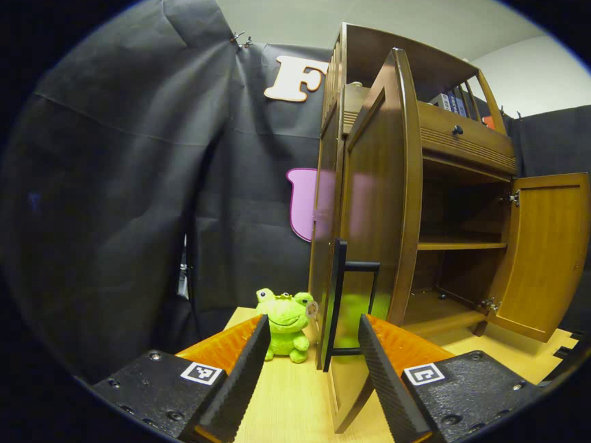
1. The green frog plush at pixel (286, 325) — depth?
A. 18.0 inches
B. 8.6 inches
A
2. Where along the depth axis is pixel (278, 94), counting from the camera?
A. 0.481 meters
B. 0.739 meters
B
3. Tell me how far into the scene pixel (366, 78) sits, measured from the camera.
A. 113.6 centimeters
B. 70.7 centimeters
B
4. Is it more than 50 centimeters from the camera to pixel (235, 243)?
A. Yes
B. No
A
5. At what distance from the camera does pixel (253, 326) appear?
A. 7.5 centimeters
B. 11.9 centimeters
B
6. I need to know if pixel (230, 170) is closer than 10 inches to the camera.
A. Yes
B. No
B
